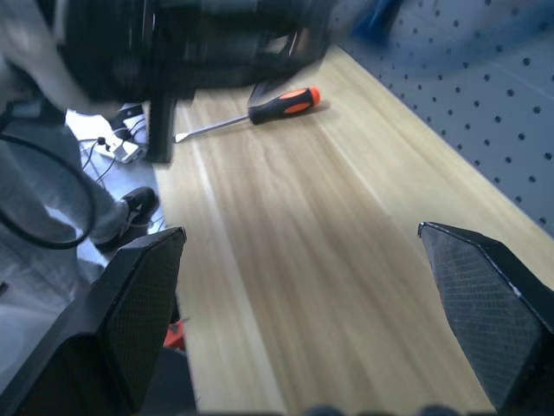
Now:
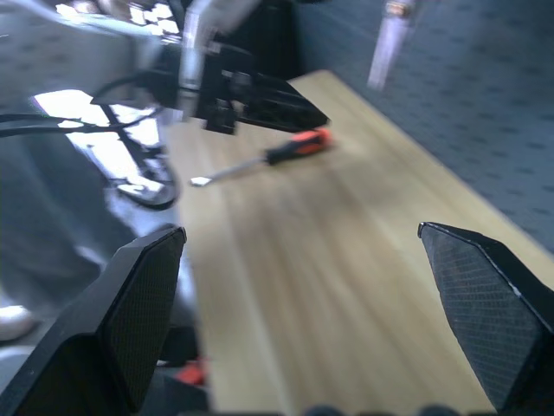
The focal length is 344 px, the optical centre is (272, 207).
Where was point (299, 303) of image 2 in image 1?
[285, 271]
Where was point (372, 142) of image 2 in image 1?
[365, 105]
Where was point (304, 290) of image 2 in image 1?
[290, 258]
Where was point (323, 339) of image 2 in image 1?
[309, 308]
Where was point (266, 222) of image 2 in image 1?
[250, 185]
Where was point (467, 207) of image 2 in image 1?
[461, 177]
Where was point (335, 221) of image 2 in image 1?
[324, 186]
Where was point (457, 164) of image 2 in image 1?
[453, 132]
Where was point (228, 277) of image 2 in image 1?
[209, 242]
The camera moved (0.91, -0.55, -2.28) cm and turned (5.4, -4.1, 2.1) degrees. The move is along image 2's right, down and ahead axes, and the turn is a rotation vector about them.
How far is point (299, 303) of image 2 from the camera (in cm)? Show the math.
Same point in image 1: (285, 271)
Lens distortion: small
Corrected for the turn = (285, 271) rotated by (-5.4, 4.1, -2.1) degrees = (313, 305)
Shift in x = 313 − 299 = 14 px
Pixels from centre = 313 − 272 = 41 px
Depth = (focal length × move right − pixels from centre × move ahead) ÷ shift = (344 × 0.91 − 41 × (-2.28)) ÷ 14 = (313.04 − (-93.48)) ÷ 14 = 406.52 ÷ 14 = 29.0 cm
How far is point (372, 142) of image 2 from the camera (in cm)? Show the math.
Same point in image 1: (365, 105)
Lens distortion: small
Corrected for the turn = (365, 105) rotated by (-5.4, 4.1, -2.1) degrees = (386, 134)
Shift in x = 386 − 372 = 14 px
Pixels from centre = 386 − 272 = 114 px
Depth = (focal length × move right − pixels from centre × move ahead) ÷ shift = (344 × 0.91 − 114 × (-2.28)) ÷ 14 = (313.04 − (-259.92)) ÷ 14 = 572.96 ÷ 14 = 40.9 cm
